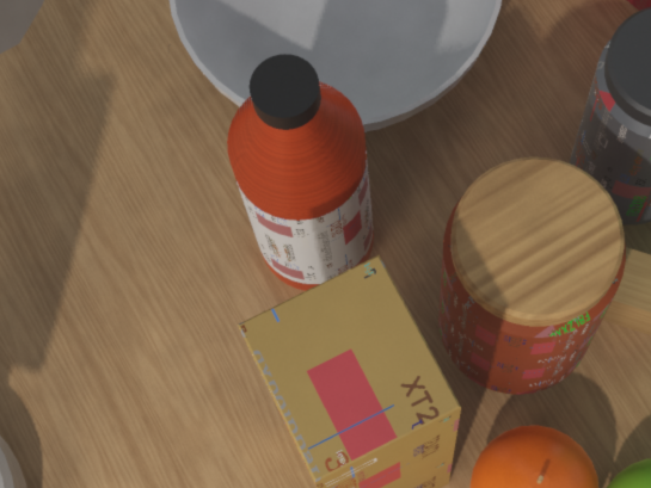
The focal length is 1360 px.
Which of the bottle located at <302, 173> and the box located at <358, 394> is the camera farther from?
The bottle.
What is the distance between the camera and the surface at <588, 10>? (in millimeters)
Roughly 805 millimeters.
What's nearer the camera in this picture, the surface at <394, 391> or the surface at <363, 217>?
The surface at <394, 391>.
